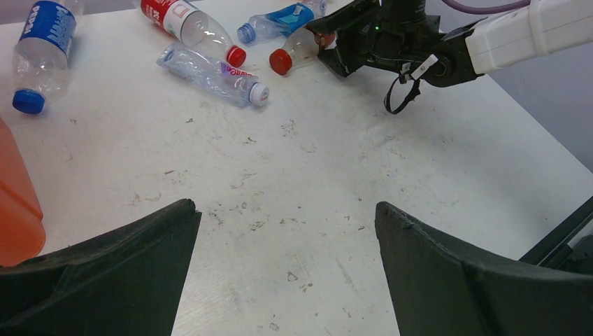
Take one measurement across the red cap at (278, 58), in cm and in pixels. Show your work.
Real size ≈ 4.0 cm
Endpoints: (272, 52), (289, 69)
Size in the image = √((289 − 272)² + (69 − 52)²) = 24 px
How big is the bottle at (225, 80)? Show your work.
Real size ≈ 17.9 cm
Endpoints: (162, 53), (266, 99)
Size in the image = √((266 − 162)² + (99 − 53)²) = 114 px
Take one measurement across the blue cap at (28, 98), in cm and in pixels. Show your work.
Real size ≈ 3.1 cm
Endpoints: (24, 112), (32, 90)
Size in the image = √((32 − 24)² + (112 − 90)²) = 23 px
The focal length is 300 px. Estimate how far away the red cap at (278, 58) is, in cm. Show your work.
Distance = focal length × real size / size in the image = 300 × 4.0 / 24 = 50.0 cm
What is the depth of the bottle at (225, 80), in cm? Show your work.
Distance = focal length × real size / size in the image = 300 × 17.9 / 114 = 47.1 cm
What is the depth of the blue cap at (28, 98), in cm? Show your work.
Distance = focal length × real size / size in the image = 300 × 3.1 / 23 = 40.4 cm
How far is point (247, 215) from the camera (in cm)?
40.2
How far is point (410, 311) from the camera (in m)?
0.102
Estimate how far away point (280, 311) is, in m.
0.352
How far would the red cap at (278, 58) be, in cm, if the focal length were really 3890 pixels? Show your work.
Distance = focal length × real size / size in the image = 3890 × 4.0 / 24 = 648.3 cm
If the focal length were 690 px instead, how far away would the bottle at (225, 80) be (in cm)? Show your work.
Distance = focal length × real size / size in the image = 690 × 17.9 / 114 = 108.3 cm
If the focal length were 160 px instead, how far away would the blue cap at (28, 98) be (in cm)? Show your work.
Distance = focal length × real size / size in the image = 160 × 3.1 / 23 = 21.6 cm
